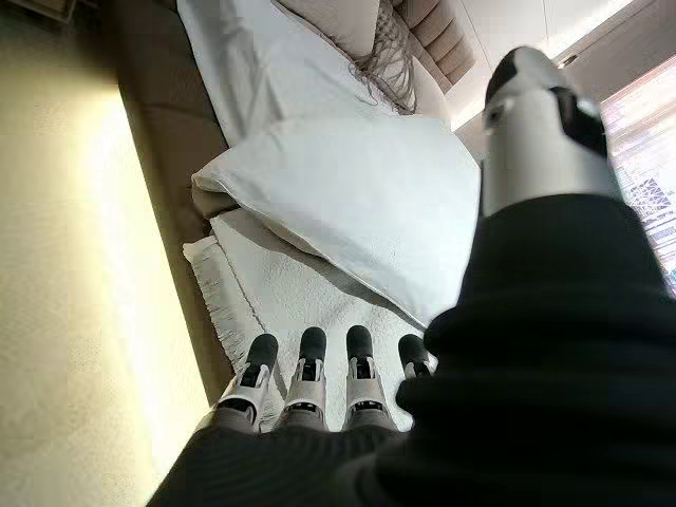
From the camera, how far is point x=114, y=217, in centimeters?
It's roughly 66.2 centimeters from the lens.
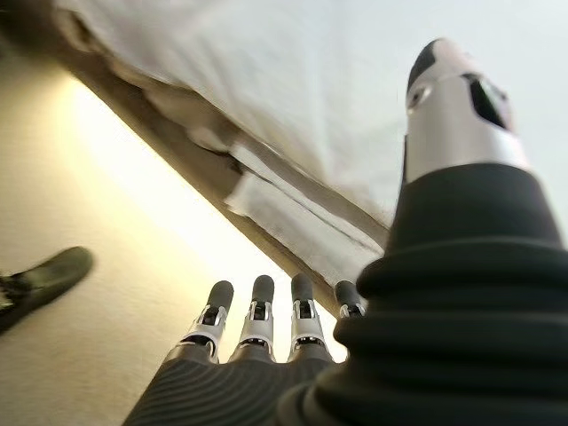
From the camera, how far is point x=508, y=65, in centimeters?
It's roughly 18.9 centimeters from the lens.
